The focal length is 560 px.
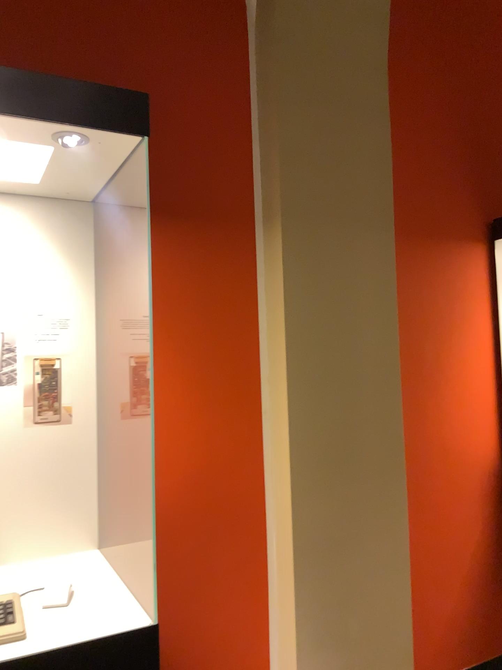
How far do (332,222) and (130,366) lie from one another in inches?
44.6

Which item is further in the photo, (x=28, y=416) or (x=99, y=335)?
(x=99, y=335)

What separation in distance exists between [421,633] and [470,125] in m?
2.29

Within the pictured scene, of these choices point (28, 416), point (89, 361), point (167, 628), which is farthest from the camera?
point (167, 628)

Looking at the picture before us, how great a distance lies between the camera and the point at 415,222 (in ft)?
8.11

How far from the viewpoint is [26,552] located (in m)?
1.11

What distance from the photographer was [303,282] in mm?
2014

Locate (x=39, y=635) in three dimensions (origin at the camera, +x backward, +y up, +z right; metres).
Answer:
(-1.15, -0.64, -0.44)

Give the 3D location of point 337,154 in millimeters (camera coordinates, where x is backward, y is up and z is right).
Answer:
(-2139, 663, 335)

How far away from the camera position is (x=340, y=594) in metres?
2.01

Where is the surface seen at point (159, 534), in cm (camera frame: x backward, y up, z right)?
(-185, -68, -30)

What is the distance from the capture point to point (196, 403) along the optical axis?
1934mm

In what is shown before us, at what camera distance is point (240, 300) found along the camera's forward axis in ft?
6.72

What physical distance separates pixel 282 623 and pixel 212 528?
40cm

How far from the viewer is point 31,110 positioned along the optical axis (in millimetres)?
1166

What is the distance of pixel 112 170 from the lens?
4.78ft

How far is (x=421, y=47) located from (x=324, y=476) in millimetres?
1973

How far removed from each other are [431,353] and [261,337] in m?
0.87

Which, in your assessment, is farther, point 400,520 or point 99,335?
point 400,520

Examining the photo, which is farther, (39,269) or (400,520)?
(400,520)

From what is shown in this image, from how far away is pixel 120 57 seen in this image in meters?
1.88

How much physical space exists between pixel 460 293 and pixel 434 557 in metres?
1.16

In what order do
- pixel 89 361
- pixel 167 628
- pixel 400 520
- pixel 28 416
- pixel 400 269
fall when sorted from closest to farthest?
pixel 28 416 → pixel 89 361 → pixel 167 628 → pixel 400 520 → pixel 400 269
